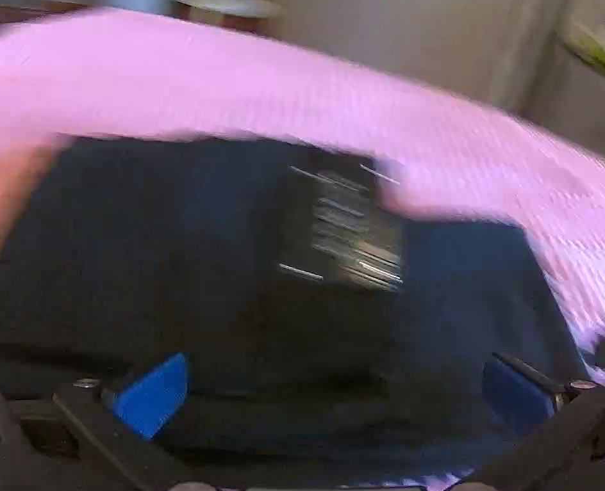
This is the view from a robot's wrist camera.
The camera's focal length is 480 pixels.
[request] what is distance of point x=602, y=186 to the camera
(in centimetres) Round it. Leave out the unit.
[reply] 50
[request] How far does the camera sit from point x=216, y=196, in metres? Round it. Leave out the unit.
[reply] 0.28
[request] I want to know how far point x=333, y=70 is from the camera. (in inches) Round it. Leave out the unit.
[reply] 26
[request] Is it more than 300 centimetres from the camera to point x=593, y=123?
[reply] Nope
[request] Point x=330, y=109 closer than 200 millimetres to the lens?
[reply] Nope
